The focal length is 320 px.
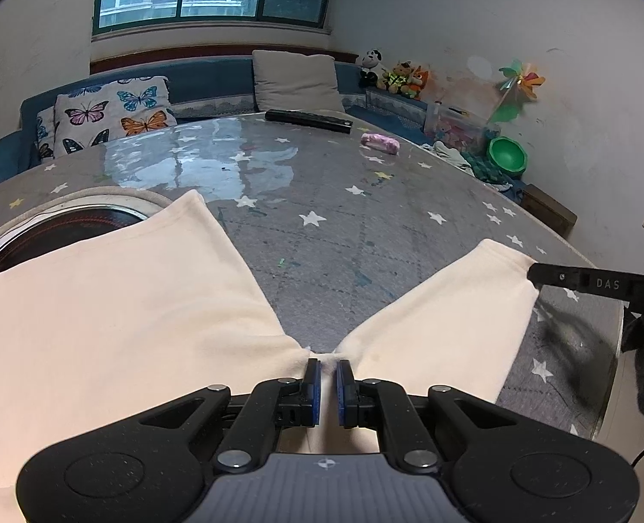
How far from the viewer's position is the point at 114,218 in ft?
0.875

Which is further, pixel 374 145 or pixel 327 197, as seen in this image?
pixel 374 145

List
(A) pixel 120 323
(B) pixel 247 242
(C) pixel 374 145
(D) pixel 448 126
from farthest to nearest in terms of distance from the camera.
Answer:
1. (D) pixel 448 126
2. (C) pixel 374 145
3. (B) pixel 247 242
4. (A) pixel 120 323

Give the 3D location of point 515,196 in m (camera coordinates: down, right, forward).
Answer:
(-0.359, 0.998, 1.413)

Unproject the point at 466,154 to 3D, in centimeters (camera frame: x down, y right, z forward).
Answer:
(-60.2, 78.2, 155.4)

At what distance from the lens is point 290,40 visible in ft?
7.556

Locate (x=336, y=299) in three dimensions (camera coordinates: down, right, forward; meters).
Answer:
(0.026, 0.010, 0.223)

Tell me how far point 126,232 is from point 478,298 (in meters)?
0.299

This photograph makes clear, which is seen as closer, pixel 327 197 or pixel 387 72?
pixel 327 197

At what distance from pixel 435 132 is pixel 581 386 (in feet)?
6.204

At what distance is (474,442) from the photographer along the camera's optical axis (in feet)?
0.193

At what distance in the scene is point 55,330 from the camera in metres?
0.155

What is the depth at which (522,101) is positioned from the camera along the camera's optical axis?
1414 millimetres

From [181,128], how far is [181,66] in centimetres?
136.9

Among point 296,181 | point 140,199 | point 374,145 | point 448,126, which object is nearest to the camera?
point 140,199

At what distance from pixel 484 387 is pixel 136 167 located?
439mm

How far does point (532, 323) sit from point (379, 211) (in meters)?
0.190

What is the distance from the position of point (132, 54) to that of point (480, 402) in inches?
89.20

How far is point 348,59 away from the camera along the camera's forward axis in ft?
7.742

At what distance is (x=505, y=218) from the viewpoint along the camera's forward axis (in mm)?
391

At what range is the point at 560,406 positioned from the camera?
0.167 m

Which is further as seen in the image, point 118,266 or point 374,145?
point 374,145

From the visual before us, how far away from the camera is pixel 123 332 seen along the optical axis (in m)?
0.167
